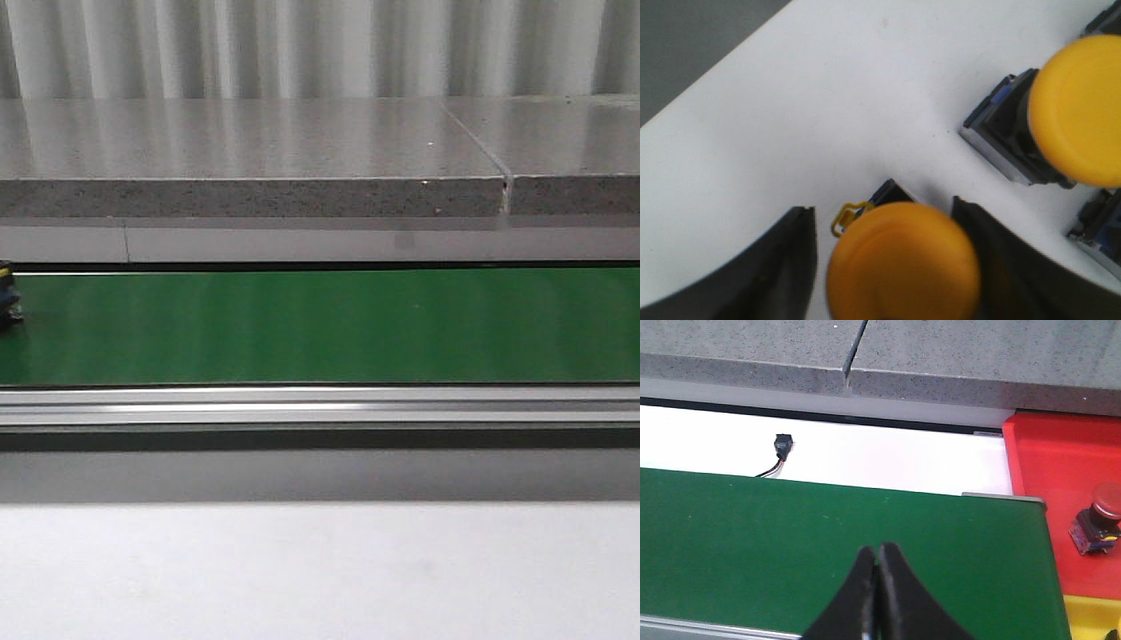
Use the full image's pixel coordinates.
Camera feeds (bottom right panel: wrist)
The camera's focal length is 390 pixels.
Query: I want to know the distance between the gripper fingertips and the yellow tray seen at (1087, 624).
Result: Roughly 32.4 centimetres.
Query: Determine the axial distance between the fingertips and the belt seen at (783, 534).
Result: The belt seen at (783, 534) is 20.7 centimetres ahead.
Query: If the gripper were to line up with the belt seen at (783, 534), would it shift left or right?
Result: Left, that's it.
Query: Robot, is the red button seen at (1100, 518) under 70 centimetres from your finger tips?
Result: Yes.
